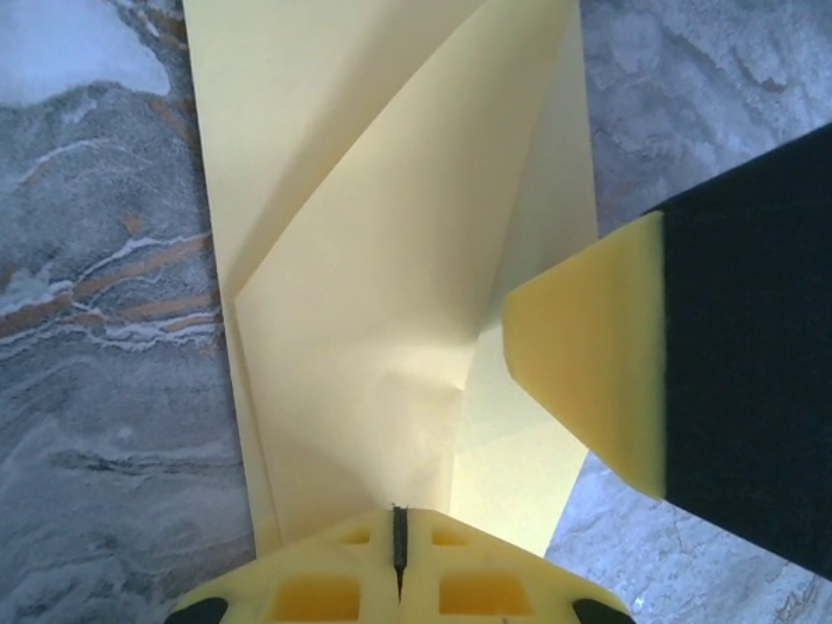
Can you confirm the jaws are lined up with the paper @ <357, 280> to within 0.03 meters? -> No.
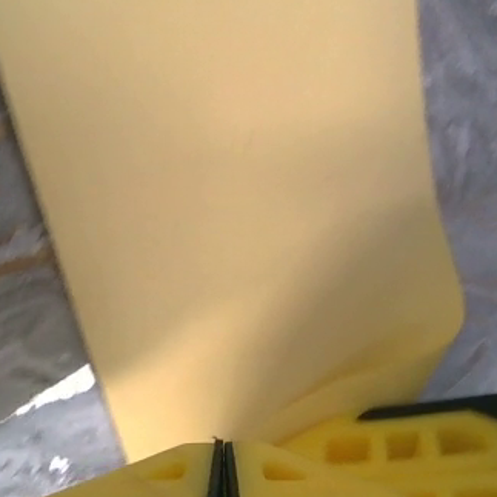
Can you confirm the jaws are lined up with the sheet @ <223, 185> to within 0.02 meters? -> No.
